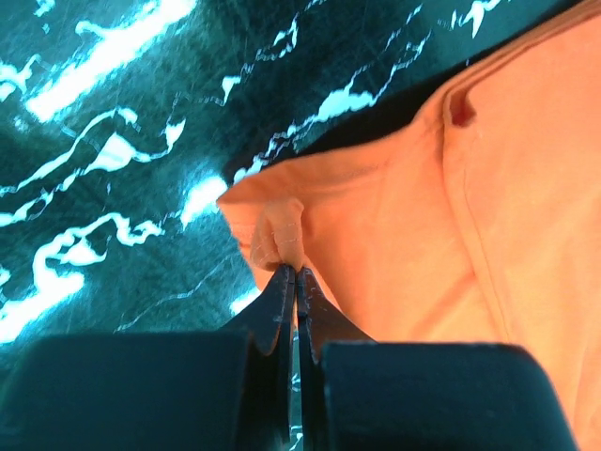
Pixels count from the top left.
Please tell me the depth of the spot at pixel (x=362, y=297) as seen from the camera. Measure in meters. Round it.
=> The spot at pixel (x=362, y=297) sits about 0.23 m away.
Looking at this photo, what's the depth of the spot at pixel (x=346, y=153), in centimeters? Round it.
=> The depth is 18 cm.
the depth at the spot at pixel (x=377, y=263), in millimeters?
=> The camera is 225 mm from the spot at pixel (x=377, y=263).
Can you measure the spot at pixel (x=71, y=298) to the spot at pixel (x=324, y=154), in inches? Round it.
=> Just about 6 in.
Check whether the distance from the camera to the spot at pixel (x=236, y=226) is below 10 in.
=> yes
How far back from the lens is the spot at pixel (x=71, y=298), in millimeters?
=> Maybe 207 mm.
